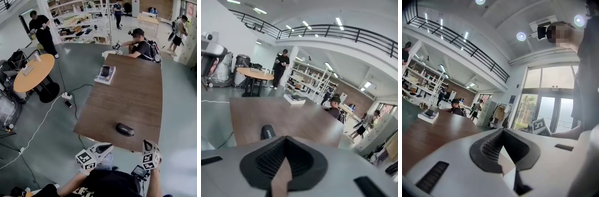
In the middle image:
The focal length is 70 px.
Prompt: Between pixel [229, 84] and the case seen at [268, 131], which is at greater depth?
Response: Pixel [229, 84].

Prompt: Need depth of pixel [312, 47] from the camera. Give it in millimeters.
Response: 3081 millimeters.

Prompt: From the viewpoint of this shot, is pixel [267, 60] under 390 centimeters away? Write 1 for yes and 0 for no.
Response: 0

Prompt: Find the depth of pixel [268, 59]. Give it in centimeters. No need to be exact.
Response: 631 centimeters.

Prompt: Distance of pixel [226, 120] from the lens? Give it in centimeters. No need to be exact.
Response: 88 centimeters.

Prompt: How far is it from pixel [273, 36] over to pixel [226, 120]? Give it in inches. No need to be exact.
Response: 269 inches.

